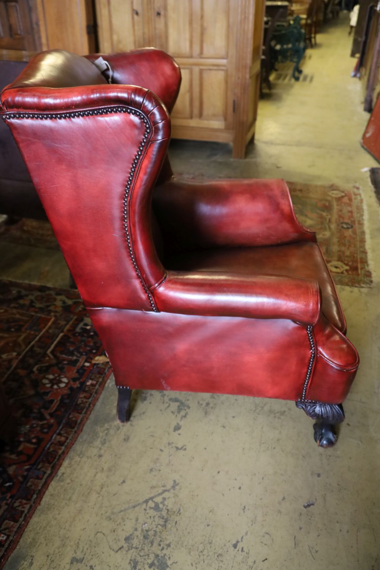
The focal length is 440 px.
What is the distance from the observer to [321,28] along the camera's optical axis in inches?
388

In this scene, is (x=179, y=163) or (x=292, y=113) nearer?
(x=179, y=163)

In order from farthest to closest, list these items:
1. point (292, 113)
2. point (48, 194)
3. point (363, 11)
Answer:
point (363, 11) → point (292, 113) → point (48, 194)

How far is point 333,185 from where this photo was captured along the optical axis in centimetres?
318

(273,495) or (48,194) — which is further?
(273,495)

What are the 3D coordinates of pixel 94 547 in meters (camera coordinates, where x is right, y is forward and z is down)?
(-0.25, 1.18, 0.70)

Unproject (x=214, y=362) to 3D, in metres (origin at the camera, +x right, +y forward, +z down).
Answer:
(0.07, 1.30, 0.23)

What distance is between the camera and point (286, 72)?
6449 millimetres

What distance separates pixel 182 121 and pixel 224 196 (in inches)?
92.4

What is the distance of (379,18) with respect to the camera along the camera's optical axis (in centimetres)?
472

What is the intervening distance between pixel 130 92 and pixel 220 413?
1086mm

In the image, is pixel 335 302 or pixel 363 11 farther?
pixel 363 11

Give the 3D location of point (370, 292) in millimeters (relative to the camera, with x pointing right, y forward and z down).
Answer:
(866, 2131, 37)

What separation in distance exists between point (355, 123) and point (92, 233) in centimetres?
405

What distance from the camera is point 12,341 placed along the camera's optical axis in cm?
185

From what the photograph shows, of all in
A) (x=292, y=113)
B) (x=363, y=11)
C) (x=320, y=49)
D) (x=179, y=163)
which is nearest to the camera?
(x=179, y=163)

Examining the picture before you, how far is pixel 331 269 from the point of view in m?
2.30

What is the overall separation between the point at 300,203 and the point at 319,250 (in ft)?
4.69

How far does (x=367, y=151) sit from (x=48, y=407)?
131 inches

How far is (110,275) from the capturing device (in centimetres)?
115

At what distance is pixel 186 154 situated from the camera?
148 inches

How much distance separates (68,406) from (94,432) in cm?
15

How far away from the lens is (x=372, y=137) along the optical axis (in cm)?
367
